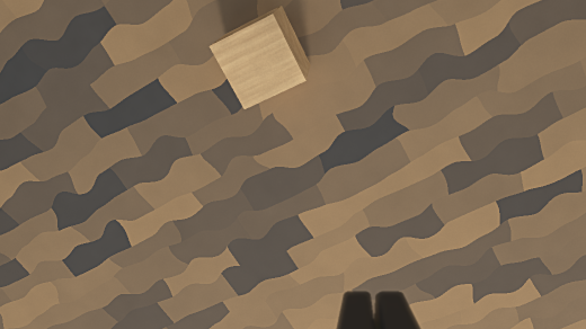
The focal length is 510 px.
further back: the spot at pixel (249, 177) or the block near (262, 58):
the spot at pixel (249, 177)
the spot at pixel (140, 147) camera depth:
35 cm
the spot at pixel (130, 195) camera distance:
36 cm
the spot at pixel (232, 158) vs the spot at pixel (567, 15) farther:
the spot at pixel (232, 158)
estimated depth of the spot at pixel (50, 172):
36 cm
the spot at pixel (422, 274) distance from lens:
36 cm
